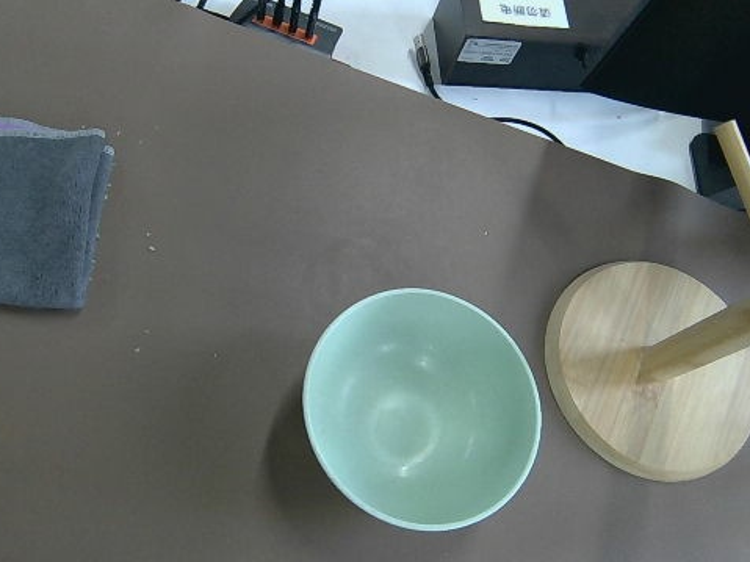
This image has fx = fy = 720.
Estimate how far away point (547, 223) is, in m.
0.519
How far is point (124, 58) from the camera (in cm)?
51.1
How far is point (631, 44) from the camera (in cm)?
49.0
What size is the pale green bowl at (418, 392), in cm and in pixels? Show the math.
Actual size ≈ 13.2 cm
Edge pixels: (421, 290), (421, 529)
Size in the image = 529 - 290 = 239 px
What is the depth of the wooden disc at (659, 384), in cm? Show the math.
Actual size ≈ 14.7 cm
Edge pixels: (591, 271), (710, 470)
Size in the image = √((710 - 591)² + (470 - 271)²) = 232 px
Distance = focal length × actual size / size in the image = 720 × 14.7 / 232 = 45.6 cm
